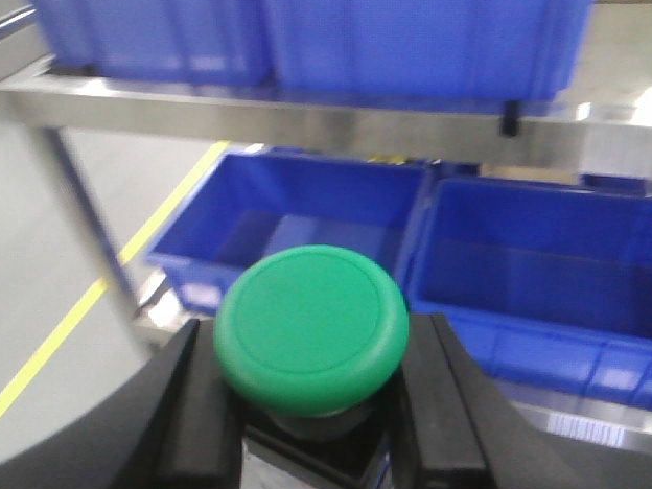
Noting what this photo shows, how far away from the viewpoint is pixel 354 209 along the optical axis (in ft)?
3.720

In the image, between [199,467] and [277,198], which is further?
[277,198]

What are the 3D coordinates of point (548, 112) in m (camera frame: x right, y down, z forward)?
(0.217, -0.130, 0.508)

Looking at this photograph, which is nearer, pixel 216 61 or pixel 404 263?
pixel 216 61

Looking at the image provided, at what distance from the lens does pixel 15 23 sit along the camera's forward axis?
72.3 cm

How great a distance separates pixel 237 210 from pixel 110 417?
112.8 centimetres

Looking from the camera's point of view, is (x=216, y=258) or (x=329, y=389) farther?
(x=216, y=258)

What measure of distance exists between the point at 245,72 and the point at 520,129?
32.0 centimetres

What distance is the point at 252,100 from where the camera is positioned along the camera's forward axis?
59.1 cm

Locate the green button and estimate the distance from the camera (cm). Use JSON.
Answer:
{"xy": [311, 325], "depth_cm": 9.7}

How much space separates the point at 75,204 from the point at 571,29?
0.735 meters

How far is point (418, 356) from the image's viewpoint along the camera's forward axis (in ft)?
0.333

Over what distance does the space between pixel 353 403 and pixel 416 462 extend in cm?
1.5

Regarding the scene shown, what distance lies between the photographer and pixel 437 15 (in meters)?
0.503

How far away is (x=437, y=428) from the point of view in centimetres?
8.4

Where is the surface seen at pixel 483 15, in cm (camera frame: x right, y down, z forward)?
(15.1, -22.1, 49.3)

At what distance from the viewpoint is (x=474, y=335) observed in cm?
76.5

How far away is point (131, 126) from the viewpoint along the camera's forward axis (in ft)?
2.201
